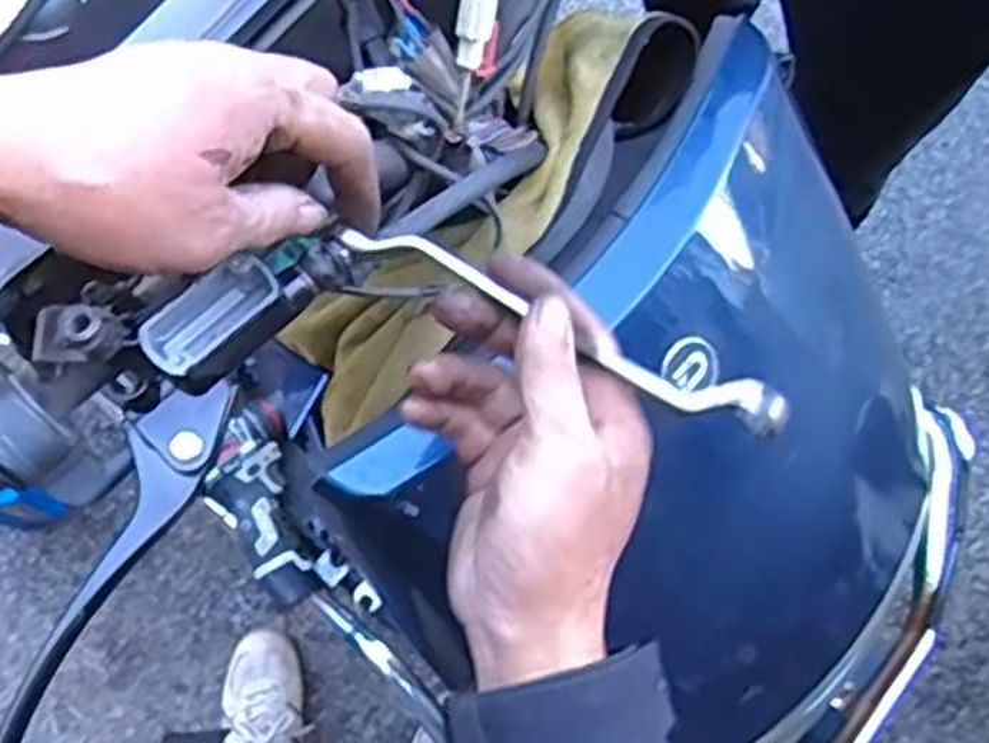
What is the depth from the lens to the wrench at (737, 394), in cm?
37.3
